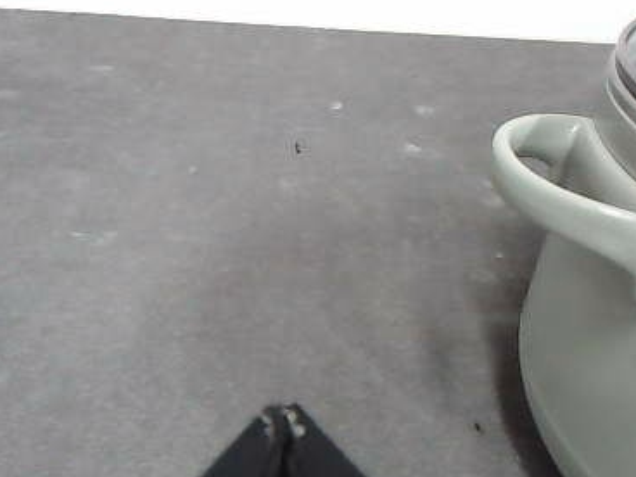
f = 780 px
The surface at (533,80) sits 65.9 centimeters from the camera.
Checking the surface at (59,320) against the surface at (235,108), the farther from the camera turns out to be the surface at (235,108).
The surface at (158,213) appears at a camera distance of 42.8 centimeters.
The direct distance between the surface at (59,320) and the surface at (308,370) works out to 11.3 centimeters.
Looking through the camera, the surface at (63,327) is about 33.6 centimeters away.
